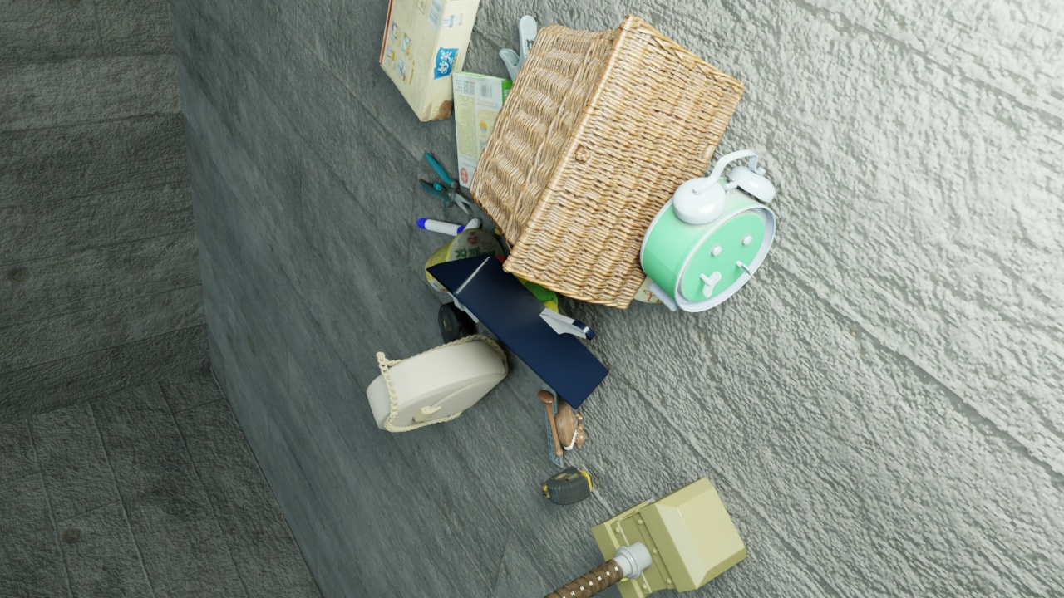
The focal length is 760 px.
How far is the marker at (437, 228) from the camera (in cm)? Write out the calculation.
Opposite edges: (415, 221), (464, 230)
Actual size across the line of sight ~ 8.2 cm
Size in pixels = sqrt((464 - 415)**2 + (230 - 221)**2) = 50 px
Distance from the camera = focal length * actual size / size in pixels = 760 * 8.2 / 50 = 124.6 cm
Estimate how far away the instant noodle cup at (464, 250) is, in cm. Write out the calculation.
Opposite edges: (427, 280), (494, 236)
Actual size across the line of sight ~ 12.2 cm
Size in pixels = sqrt((494 - 427)**2 + (280 - 236)**2) = 80 px
Distance from the camera = focal length * actual size / size in pixels = 760 * 12.2 / 80 = 115.9 cm
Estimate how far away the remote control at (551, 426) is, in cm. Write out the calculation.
Opposite edges: (545, 389), (559, 467)
Actual size across the line of sight ~ 11.9 cm
Size in pixels = sqrt((559 - 545)**2 + (467 - 389)**2) = 79 px
Distance from the camera = focal length * actual size / size in pixels = 760 * 11.9 / 79 = 114.5 cm
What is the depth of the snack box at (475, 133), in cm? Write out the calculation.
Opposite edges: (505, 78), (461, 186)
Actual size across the line of sight ~ 16.6 cm
Size in pixels = sqrt((505 - 461)**2 + (186 - 78)**2) = 117 px
Distance from the camera = focal length * actual size / size in pixels = 760 * 16.6 / 117 = 107.8 cm
